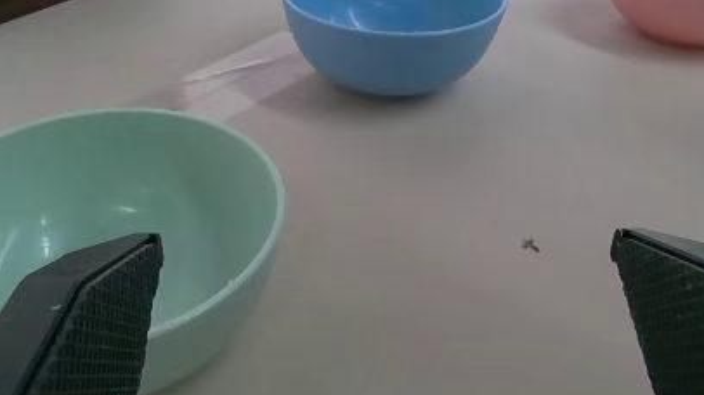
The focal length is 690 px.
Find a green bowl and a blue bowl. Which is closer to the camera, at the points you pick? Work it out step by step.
Green bowl: at (51, 187), depth ≈ 29.1 cm
Blue bowl: at (403, 40), depth ≈ 35.6 cm
Compare the depths: 29.1 < 35.6
Answer: green bowl
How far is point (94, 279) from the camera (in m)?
0.079
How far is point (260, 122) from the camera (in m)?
0.381
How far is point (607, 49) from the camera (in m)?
0.455
